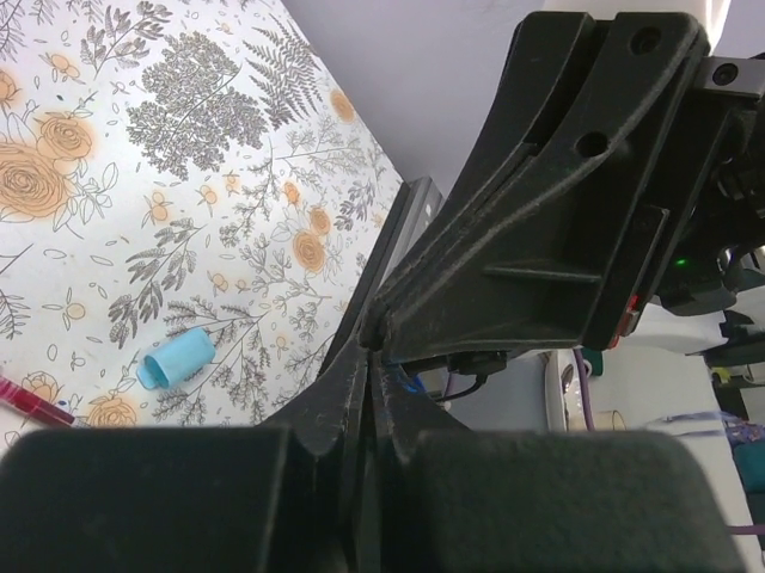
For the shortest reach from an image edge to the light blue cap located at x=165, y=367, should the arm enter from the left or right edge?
Left.
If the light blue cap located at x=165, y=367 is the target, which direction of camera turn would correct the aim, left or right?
Left.
